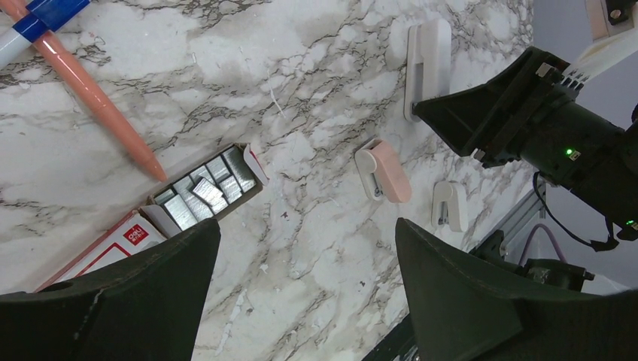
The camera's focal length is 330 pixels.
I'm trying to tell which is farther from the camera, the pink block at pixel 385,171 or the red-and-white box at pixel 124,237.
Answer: The pink block, it's more distant.
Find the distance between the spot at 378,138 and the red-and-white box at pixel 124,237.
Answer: Close to 24.6 centimetres.
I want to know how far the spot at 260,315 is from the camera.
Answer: 27.6 centimetres or so.
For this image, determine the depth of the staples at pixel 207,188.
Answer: I'd estimate 22.2 centimetres.
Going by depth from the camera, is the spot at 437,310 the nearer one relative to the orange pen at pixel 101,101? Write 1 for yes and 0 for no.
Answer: 1
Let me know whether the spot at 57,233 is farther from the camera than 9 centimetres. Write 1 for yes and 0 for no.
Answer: 1
